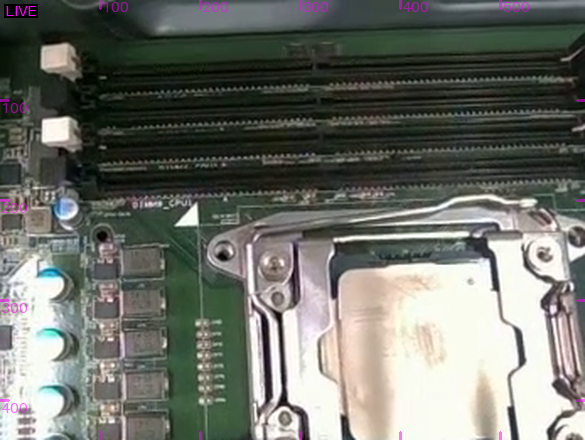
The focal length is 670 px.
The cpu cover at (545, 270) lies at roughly 18.0 centimeters from the camera.
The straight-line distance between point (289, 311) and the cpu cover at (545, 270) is 6.6 centimeters.
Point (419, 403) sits 16.7 centimeters from the camera.
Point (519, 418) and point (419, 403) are 2.5 centimeters apart.
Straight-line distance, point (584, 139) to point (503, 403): 7.5 centimeters.
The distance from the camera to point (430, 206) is 18.4 centimeters.
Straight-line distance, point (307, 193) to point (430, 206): 3.3 centimeters.
